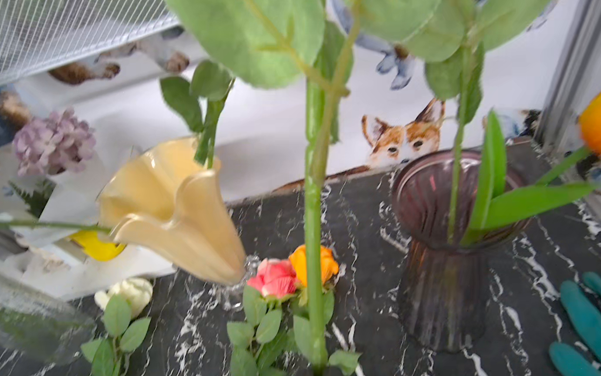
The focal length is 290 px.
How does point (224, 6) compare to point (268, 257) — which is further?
point (268, 257)

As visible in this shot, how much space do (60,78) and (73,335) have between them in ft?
1.280

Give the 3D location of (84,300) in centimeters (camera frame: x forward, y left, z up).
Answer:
(57.1, 41.1, -20.3)

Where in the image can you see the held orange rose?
[314,204]

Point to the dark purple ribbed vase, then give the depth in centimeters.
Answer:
[443,296], 25.7 centimeters

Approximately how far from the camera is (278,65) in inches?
3.05

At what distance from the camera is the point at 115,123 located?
54.9cm

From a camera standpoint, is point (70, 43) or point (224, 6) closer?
point (224, 6)

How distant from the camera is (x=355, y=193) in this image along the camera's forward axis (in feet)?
1.782

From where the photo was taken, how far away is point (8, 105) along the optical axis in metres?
0.542

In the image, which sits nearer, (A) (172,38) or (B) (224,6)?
(B) (224,6)

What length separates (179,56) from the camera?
48.1 centimetres

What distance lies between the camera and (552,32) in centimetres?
42.3

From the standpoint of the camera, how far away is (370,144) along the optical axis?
564 mm

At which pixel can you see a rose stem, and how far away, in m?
(458, 154), 0.235 m

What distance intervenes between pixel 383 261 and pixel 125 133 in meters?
0.498

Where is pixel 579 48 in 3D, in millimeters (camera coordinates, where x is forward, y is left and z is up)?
(411, -400, 185)

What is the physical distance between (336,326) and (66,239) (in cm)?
54.6

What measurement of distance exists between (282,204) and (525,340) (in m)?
0.425

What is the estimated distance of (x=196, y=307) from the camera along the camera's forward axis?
0.484m
